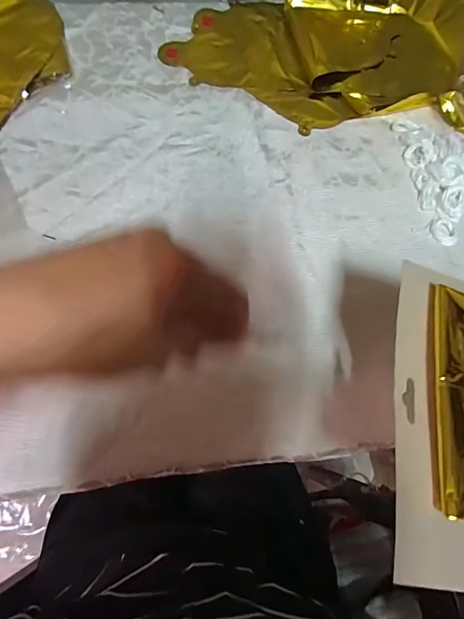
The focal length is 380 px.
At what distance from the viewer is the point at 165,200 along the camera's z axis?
424 mm

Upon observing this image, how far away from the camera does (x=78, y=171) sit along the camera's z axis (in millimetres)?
429

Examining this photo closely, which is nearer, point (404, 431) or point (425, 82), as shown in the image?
point (404, 431)

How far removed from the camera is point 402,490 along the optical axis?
0.215 m

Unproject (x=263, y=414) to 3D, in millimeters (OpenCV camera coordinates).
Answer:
(28, 92, 334)

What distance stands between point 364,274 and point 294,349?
4.73 inches

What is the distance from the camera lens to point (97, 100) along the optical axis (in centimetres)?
46.1

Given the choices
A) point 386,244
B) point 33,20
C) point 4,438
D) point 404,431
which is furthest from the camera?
point 33,20

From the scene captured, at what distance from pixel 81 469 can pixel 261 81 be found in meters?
0.486

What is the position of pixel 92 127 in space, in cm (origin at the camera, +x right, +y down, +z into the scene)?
(-16.7, -21.9, 44.9)

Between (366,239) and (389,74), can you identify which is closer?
(366,239)

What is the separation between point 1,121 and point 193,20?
0.928 feet

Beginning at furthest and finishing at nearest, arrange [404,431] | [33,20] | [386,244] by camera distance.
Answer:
[33,20], [386,244], [404,431]

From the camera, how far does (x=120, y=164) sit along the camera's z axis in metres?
0.435

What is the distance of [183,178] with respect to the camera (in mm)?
436

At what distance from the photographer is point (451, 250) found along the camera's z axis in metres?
0.418

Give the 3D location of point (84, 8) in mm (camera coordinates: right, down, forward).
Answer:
(-197, -402, 497)

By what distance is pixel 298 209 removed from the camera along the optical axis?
16.98 inches

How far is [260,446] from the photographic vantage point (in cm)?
33.2

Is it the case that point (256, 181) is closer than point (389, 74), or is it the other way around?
point (256, 181)

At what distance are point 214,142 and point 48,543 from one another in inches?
21.79

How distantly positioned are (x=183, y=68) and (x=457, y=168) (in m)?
0.361

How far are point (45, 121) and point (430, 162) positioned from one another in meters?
0.460
